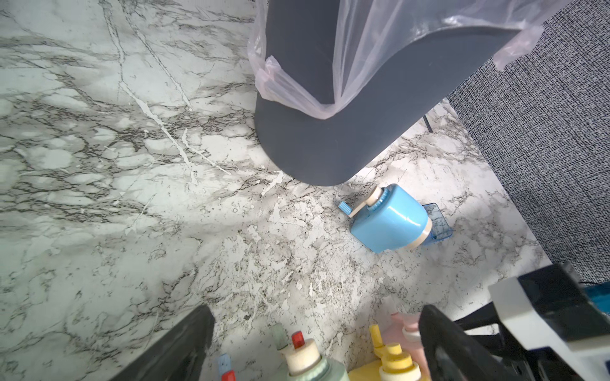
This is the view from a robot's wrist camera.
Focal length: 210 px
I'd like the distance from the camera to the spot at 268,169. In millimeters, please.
286
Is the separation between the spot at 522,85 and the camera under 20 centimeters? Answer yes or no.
no
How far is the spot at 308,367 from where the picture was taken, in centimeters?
14.5
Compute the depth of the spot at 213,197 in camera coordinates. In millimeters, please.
242
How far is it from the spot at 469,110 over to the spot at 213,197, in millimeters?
739
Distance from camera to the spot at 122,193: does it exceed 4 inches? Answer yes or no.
yes
